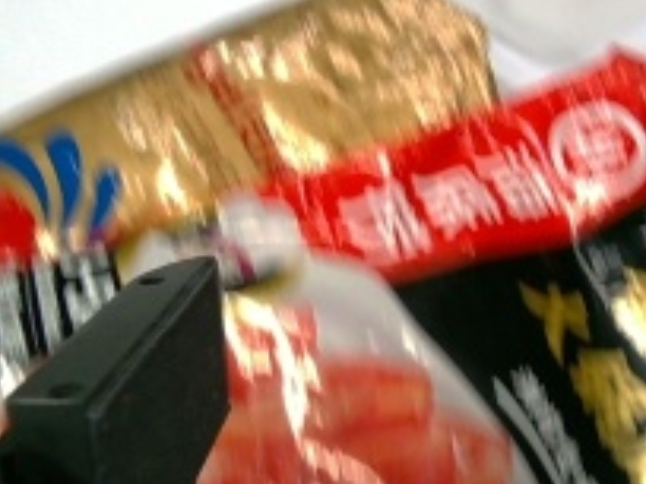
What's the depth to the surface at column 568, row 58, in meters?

0.238 meters.

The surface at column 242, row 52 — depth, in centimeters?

20.4 centimeters.

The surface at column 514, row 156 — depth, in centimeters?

18.2 centimeters.

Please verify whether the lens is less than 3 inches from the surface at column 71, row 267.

No.

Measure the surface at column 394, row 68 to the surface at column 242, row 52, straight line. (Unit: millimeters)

44 millimeters.

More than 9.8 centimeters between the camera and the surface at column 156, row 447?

No.

